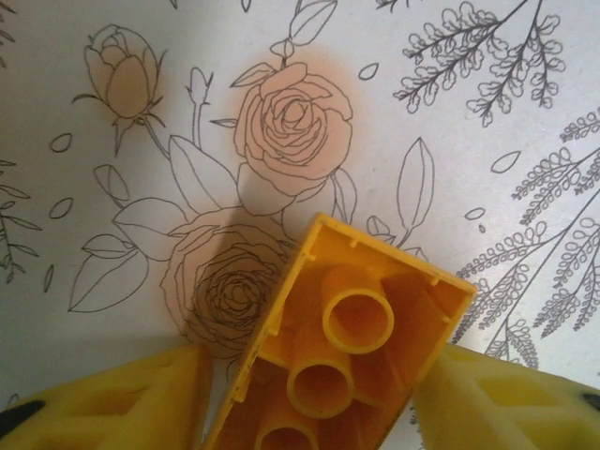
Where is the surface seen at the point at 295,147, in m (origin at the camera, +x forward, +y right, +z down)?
(0.083, -0.002, -0.018)

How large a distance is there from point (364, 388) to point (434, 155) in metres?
0.053

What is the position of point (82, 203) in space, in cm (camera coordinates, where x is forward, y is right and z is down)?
(8.7, -5.3, -0.5)

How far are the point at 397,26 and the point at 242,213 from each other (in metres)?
0.053

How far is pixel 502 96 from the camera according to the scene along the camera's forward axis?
0.079 m

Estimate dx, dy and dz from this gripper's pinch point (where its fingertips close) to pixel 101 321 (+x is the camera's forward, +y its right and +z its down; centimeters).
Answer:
(0.0, -5.4, -1.0)

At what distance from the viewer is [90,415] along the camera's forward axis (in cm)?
6.5

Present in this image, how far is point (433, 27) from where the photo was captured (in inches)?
3.02

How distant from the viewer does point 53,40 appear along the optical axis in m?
0.080

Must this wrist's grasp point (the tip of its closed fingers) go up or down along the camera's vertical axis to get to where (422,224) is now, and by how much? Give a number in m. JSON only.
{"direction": "up", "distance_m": 0.035}

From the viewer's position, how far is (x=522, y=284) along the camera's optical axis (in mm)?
88

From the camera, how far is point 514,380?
0.069 m

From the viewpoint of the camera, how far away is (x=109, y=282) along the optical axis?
0.300ft

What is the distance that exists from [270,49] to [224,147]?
24mm

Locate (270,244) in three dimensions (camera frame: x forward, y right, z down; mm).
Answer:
(88, -8, 4)

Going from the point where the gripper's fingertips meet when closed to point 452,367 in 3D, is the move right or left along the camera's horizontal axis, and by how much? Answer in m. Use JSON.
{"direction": "right", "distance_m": 0.028}

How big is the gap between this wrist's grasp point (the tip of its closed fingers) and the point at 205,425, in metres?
0.033

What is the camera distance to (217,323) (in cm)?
9.3

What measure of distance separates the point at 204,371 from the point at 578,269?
0.300 feet

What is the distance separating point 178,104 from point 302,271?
0.047 m

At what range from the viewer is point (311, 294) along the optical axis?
8.4 cm

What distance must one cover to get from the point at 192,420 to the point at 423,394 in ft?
0.159
